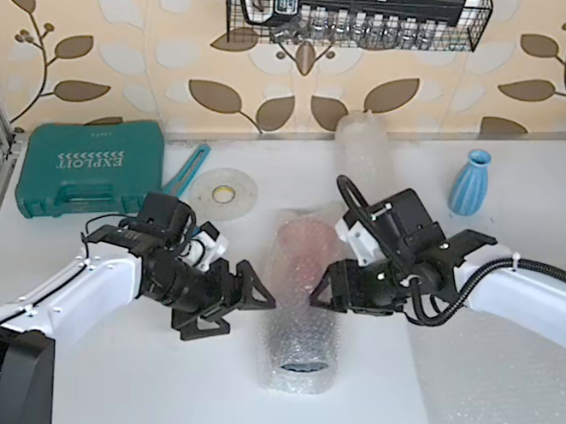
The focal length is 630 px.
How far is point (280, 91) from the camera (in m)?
1.18
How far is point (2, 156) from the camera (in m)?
1.25
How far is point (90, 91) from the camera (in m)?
1.18
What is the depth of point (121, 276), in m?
0.65
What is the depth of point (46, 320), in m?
0.52
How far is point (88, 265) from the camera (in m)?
0.60
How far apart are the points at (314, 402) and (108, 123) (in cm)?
66.0
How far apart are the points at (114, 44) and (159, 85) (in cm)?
11.4
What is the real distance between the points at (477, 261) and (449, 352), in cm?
34.0
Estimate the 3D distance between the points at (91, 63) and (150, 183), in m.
0.24
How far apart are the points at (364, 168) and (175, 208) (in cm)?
42.2
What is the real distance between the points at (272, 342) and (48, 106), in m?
0.67
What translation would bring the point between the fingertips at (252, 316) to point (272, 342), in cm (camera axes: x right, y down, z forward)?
2.7, 3.1, -1.9
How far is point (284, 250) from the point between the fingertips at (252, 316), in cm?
13.3
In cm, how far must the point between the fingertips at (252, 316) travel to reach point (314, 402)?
15.7
